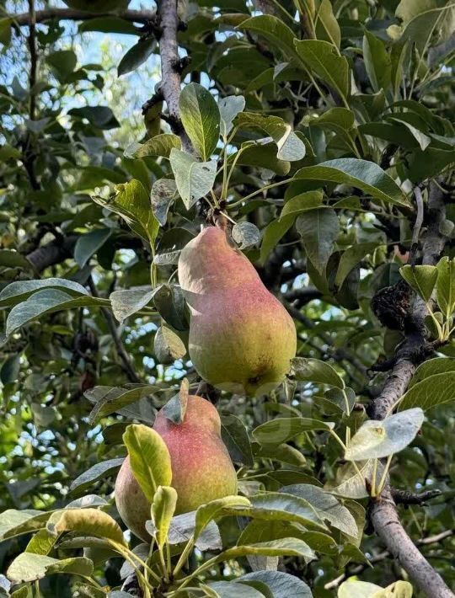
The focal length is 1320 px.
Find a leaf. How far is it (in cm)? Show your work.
Pixel: (356, 178)
Edges: (301, 168), (404, 194)
Size in the image = sqrt((404 - 301)**2 + (194 - 168)**2) = 106 px
Physical size ~ 6.8 cm
Distance = focal length * physical size / size in the image = 1320 * 6.8 / 106 = 84.7 cm
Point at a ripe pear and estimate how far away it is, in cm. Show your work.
Pixel: (232, 317)
Edges: (199, 233), (264, 392)
Size in the image = sqrt((264 - 199)**2 + (392 - 233)**2) = 172 px
Physical size ~ 10.1 cm
Distance = focal length * physical size / size in the image = 1320 * 10.1 / 172 = 77.5 cm
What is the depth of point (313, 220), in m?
0.935
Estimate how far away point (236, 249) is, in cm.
83.2
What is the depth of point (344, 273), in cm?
101.6
